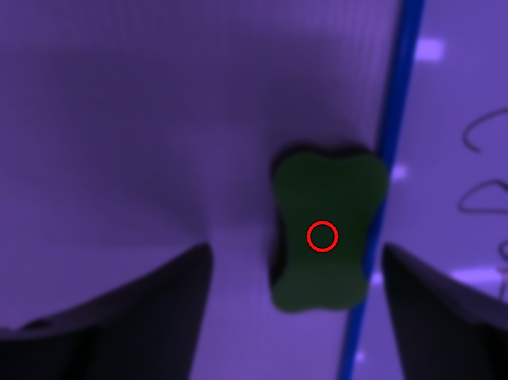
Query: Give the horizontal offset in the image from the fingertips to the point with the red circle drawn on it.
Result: right: 0.4 inches
